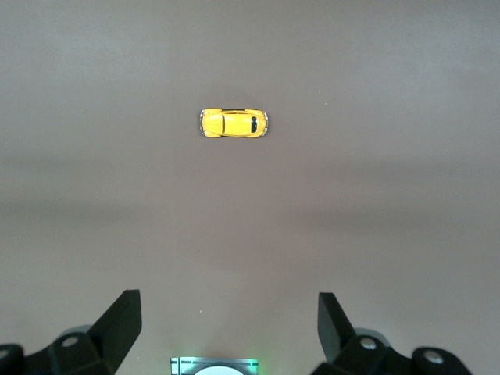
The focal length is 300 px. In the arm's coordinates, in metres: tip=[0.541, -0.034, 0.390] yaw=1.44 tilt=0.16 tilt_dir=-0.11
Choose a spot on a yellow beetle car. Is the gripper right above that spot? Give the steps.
Yellow beetle car: pixel (217, 121)
Where the gripper would land: (242, 162)
Error right in the picture ≈ -0.038 m
Error up in the picture ≈ 0.074 m
Picture right, in the arm's axes = (cos(yaw), sin(yaw)) = (cos(1.44), sin(1.44)) = (0.130, 0.991)
Picture up, in the arm's axes = (-sin(yaw), cos(yaw)) = (-0.991, 0.130)
Move = error right × picture right + error up × picture up = -0.038 × (0.130, 0.991) + 0.074 × (-0.991, 0.130) = (-0.078, -0.028) m
Target = tip + move = (0.541, -0.034) + (-0.078, -0.028) = (0.463, -0.062) m
Distance to move = √((-0.078)² + (-0.028)²) = 0.083 m
Lined up (within 0.02 m)? 0.083 ≥ 0.02, so no
